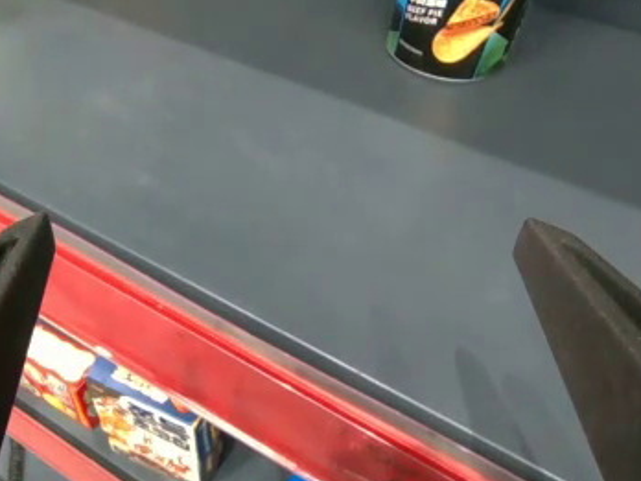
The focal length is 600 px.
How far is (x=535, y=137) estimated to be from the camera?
32.9 cm

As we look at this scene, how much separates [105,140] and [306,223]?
4.31 inches

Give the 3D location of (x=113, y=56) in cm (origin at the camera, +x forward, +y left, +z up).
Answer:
(33.3, 11.7, 10.4)

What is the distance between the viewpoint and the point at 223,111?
31.2 centimetres

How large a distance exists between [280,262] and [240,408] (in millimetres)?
62

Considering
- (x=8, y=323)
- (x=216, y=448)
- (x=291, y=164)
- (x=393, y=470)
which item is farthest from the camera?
(x=216, y=448)

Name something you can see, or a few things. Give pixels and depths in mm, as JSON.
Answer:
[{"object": "grey shelf board", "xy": [268, 163], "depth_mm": 292}]

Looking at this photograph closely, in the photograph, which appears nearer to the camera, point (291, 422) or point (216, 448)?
point (291, 422)

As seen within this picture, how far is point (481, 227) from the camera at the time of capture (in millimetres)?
283

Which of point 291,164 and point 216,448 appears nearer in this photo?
point 291,164

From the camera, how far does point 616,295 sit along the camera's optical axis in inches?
4.18

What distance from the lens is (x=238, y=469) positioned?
1.867ft

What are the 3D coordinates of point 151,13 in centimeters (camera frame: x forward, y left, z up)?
(36.2, 10.3, 13.8)

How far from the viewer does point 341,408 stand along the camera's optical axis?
8.93 inches

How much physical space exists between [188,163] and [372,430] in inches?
5.85

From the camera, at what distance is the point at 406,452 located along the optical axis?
0.221m

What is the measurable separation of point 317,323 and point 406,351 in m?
0.035

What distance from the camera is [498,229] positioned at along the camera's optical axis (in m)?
0.284
